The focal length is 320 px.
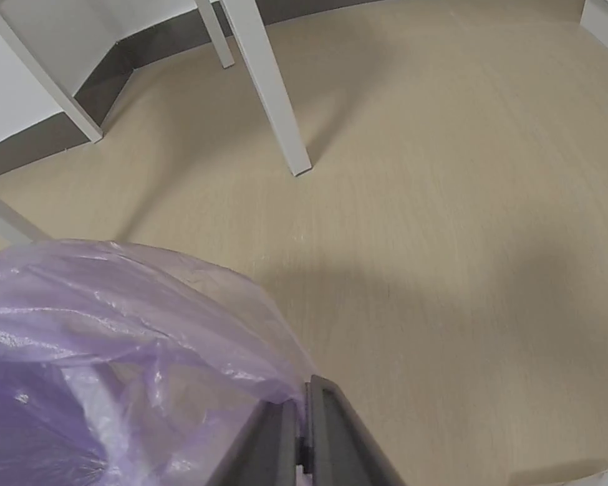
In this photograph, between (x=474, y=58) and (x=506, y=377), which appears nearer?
(x=506, y=377)

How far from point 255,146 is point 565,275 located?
42.2 centimetres

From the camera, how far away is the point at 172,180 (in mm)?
470

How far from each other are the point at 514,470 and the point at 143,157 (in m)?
0.65

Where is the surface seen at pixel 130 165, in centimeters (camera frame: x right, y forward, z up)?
(-31.0, 52.0, 13.4)

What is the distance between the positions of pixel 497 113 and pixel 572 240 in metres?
0.20

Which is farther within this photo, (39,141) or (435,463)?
(39,141)

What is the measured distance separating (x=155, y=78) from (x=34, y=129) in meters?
0.31

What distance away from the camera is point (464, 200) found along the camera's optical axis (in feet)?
1.11

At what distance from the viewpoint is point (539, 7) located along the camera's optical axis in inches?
19.27

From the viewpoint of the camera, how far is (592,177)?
0.30 m

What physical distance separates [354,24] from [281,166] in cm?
40.3

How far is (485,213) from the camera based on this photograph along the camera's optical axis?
1.063 ft

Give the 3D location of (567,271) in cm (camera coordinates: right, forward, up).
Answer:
(26.3, 27.1, -3.4)

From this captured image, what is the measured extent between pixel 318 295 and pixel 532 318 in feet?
0.69

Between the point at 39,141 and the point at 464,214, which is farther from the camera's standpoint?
the point at 39,141

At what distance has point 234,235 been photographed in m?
0.39

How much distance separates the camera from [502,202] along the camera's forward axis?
324 mm

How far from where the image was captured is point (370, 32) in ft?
1.80

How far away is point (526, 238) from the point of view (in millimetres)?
298

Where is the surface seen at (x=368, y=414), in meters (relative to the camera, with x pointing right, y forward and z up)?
(0.056, 0.264, -0.150)

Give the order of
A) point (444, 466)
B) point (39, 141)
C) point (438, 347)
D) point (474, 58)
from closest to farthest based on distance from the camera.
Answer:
point (444, 466) → point (438, 347) → point (474, 58) → point (39, 141)

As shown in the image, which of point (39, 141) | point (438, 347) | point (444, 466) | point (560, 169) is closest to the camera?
point (444, 466)
